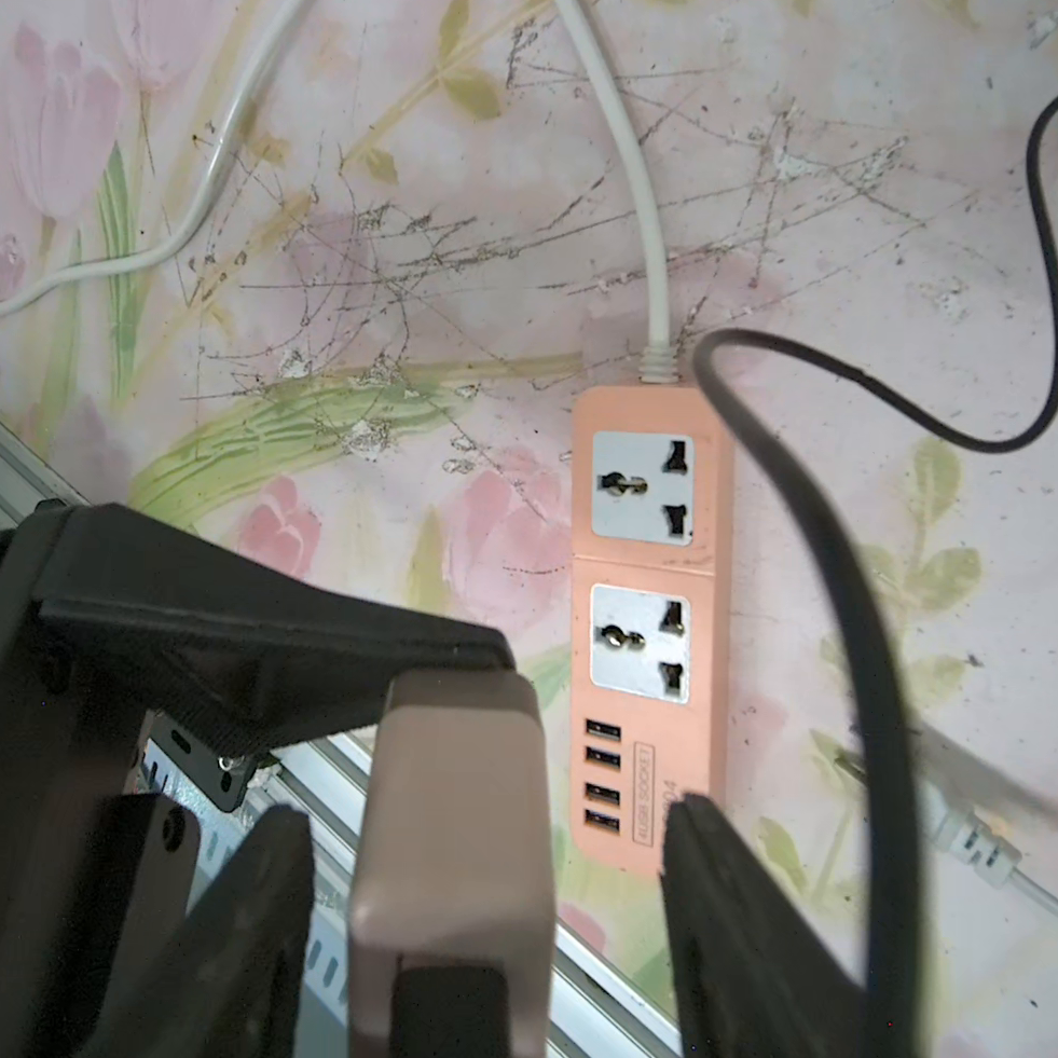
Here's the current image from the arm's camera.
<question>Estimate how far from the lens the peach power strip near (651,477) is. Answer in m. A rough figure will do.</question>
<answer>0.24 m</answer>
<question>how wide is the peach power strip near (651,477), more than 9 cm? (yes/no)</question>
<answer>No</answer>
